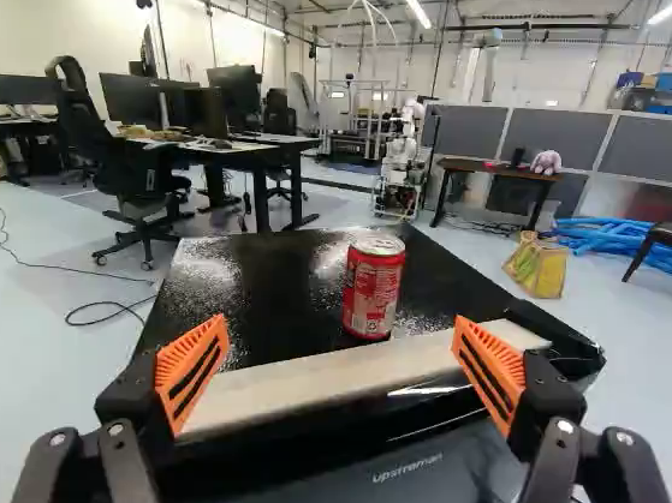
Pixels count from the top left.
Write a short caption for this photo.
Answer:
An orange-fingered gripper faces a red can on a glossy black surface in a workshop-like office.
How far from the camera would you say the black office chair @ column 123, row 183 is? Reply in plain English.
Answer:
Its depth is about 1.77 metres.
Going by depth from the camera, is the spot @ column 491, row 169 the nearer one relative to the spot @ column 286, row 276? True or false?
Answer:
false
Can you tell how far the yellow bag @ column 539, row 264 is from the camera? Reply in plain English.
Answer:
I'd estimate 1.88 metres.
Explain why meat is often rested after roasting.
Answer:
Resting lets the juices settle back through the meat, so less runs out when it is carved.
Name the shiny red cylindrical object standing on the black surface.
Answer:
It is a drink can.
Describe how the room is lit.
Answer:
The room is brightly lit, with long fluorescent-style lights on the ceiling.
